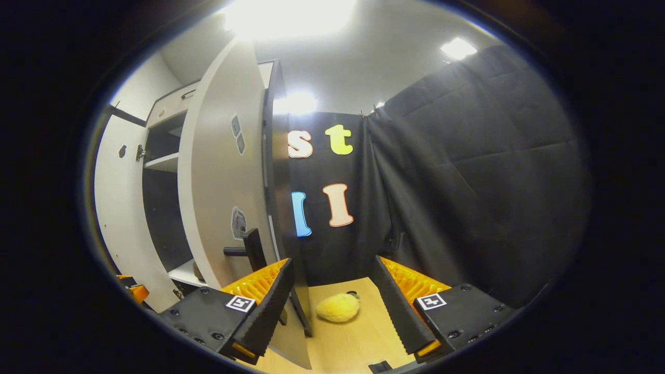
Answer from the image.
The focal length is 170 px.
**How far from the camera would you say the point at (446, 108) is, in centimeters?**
Approximately 57.6 cm

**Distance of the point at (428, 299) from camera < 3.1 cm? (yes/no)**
No

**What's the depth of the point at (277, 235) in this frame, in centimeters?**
Approximately 31.5 cm

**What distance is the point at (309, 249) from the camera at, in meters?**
Approximately 0.922 m

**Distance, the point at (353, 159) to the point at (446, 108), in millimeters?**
Approximately 758 mm

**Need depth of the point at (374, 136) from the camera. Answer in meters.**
Approximately 1.170 m

